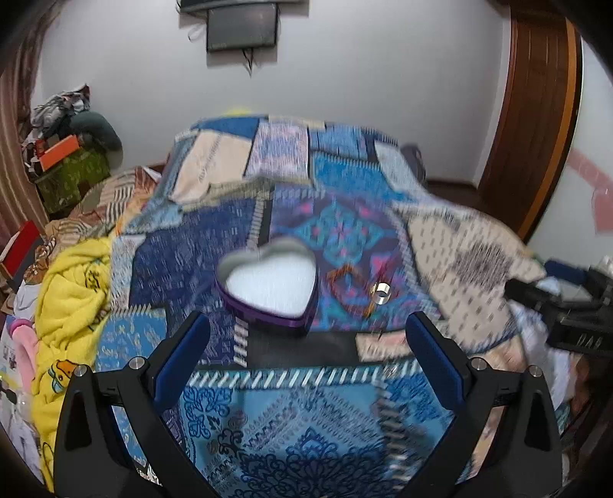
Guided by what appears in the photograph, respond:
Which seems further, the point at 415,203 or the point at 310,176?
the point at 310,176

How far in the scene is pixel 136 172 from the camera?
762 mm

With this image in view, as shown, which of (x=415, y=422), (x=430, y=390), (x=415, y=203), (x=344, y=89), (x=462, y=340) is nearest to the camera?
(x=415, y=422)

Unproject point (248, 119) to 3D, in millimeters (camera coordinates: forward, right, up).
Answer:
(700, -200, 435)

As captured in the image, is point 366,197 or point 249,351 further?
point 366,197

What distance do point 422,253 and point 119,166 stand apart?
1.867 meters

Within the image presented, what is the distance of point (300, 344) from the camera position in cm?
19.4

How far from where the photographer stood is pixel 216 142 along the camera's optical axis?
58.9 cm

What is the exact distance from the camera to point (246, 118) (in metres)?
0.701

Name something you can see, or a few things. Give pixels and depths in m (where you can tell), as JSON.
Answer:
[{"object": "heart-shaped box", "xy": [270, 285], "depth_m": 0.214}, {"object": "orange bangle", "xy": [351, 285]}, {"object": "shiny silver ring", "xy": [380, 294]}, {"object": "yellow blanket", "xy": [72, 290]}]

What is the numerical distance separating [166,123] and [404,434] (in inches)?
66.57

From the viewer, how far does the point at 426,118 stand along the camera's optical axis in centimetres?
139.4

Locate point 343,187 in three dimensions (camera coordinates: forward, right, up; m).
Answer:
(0.561, 0.087, 0.146)

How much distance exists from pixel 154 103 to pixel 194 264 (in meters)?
1.460

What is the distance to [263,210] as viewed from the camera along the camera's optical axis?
1.082 ft

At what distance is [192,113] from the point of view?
1161mm

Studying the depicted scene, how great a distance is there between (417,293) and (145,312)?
0.343m

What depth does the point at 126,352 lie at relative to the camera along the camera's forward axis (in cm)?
22.0
